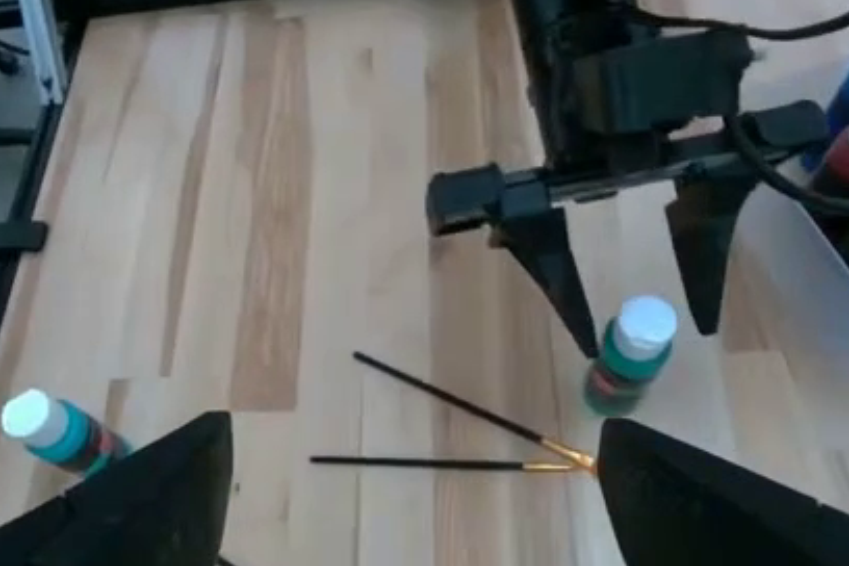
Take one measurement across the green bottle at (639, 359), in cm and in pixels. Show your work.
Real size ≈ 3.0 cm
Endpoints: (603, 345), (661, 368)
Size in the image = sqrt((661 - 603)^2 + (368 - 345)^2) = 62 px
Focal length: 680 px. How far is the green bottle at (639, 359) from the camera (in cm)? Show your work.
Distance = focal length * real size / size in the image = 680 * 3.0 / 62 = 32.9 cm
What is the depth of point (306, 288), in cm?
47.7
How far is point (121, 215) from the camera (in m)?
0.53
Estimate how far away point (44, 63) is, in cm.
59.1
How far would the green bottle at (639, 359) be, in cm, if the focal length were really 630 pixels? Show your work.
Distance = focal length * real size / size in the image = 630 * 3.0 / 62 = 30.5 cm
